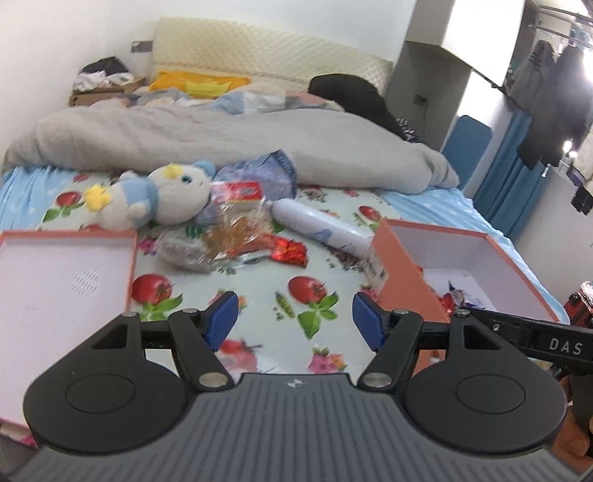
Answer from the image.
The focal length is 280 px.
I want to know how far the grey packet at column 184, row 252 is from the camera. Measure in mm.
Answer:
422
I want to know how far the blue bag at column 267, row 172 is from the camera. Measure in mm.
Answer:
600
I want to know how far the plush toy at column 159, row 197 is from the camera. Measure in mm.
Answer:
445
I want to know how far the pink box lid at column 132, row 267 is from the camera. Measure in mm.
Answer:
367
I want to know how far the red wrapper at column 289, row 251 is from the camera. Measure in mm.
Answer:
518
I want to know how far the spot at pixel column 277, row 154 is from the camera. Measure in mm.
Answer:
626
